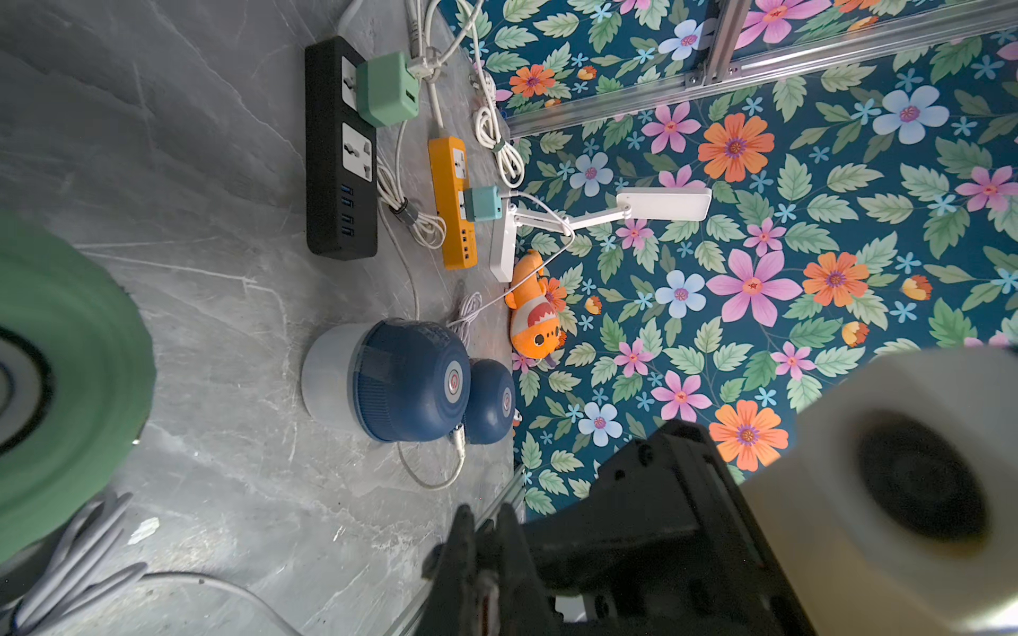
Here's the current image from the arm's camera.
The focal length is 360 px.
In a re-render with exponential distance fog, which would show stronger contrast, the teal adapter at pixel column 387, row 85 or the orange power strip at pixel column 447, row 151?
the teal adapter
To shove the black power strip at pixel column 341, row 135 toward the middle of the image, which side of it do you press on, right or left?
left
